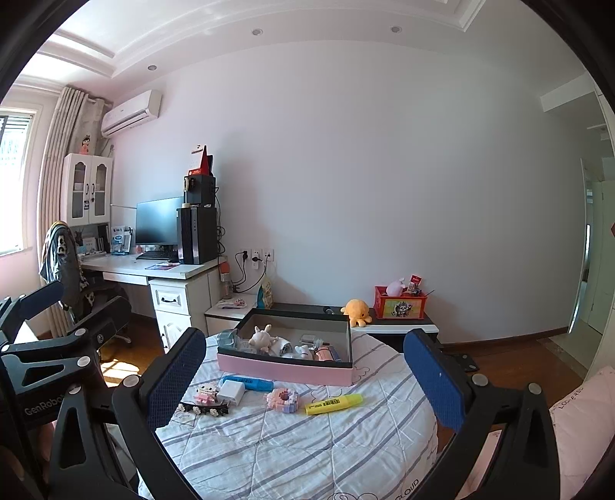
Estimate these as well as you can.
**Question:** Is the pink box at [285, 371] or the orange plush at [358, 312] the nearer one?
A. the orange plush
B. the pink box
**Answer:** B

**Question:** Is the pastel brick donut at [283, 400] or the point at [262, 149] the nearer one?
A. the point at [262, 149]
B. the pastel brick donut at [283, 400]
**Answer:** B

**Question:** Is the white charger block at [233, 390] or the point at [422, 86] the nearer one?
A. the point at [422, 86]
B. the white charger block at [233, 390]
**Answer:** B

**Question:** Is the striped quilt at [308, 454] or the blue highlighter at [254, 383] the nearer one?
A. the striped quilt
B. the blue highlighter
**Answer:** A

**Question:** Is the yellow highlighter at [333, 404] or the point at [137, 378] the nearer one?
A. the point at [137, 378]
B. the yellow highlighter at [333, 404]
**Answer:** A

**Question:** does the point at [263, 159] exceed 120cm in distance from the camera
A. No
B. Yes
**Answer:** B

